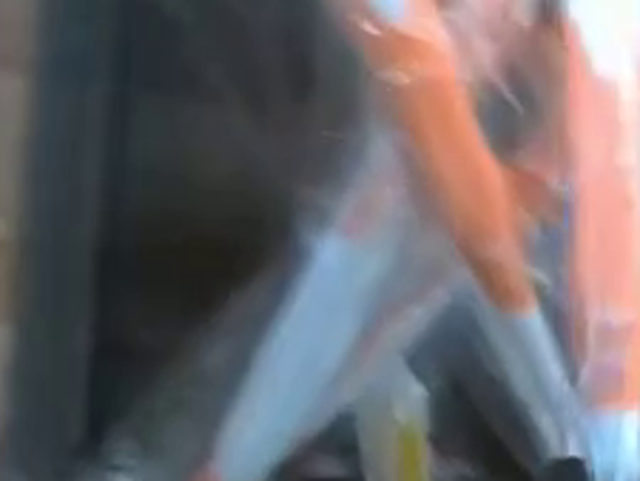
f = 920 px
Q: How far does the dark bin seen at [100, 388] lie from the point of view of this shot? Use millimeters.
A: Approx. 184 millimeters
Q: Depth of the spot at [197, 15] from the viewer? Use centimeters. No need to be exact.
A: Approx. 19 centimeters
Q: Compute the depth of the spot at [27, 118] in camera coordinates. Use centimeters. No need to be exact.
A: Approx. 18 centimeters
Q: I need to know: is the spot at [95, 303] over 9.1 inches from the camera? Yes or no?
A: No
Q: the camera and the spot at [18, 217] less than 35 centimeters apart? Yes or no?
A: Yes
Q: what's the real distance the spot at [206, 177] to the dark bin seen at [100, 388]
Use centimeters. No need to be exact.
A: Approx. 4 centimeters
